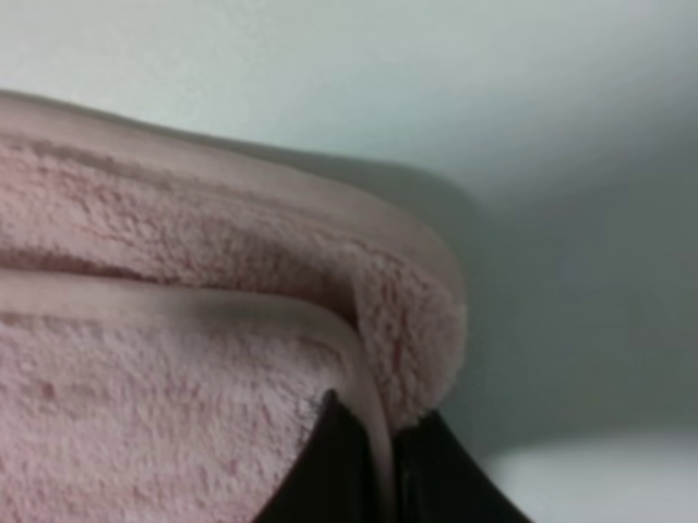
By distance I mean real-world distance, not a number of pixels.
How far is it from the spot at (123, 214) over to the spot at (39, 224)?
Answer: 0.013 m
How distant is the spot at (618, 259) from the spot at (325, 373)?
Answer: 0.050 m
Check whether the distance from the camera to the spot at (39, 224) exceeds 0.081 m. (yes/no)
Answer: yes
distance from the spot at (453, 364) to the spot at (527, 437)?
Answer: 0.026 m
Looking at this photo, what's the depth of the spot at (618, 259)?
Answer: 0.107 m
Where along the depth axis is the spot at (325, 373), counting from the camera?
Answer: 0.106 m
